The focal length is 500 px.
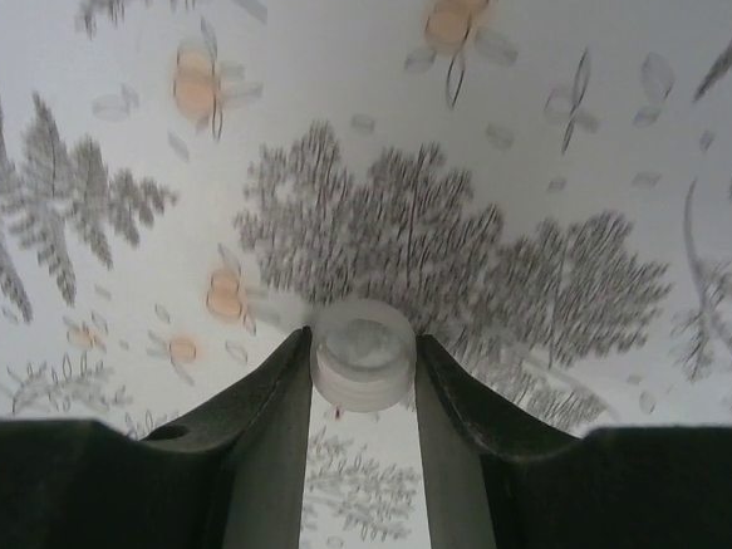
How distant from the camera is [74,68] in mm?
118

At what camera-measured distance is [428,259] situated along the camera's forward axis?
0.446 feet

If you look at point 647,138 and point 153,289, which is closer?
point 647,138

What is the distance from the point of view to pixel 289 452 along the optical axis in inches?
4.02

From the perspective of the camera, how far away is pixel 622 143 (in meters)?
0.117

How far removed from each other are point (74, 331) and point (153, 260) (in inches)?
1.64

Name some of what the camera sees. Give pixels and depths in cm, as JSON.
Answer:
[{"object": "small pale bottle cap", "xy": [364, 352], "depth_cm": 14.3}]

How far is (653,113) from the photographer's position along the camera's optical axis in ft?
0.372

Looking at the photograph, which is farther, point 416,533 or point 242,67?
point 416,533

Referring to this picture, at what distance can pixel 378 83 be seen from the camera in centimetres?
11.5

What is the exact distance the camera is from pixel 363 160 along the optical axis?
124 millimetres

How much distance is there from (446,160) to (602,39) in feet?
0.138

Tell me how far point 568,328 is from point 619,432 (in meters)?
0.116

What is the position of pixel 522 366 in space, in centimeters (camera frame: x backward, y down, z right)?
(-15.1, 2.8, 4.8)

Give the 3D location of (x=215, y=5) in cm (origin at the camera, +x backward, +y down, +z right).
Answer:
(-11.0, -6.0, -3.3)

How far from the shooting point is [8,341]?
162 mm

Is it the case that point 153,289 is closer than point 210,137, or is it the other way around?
point 210,137
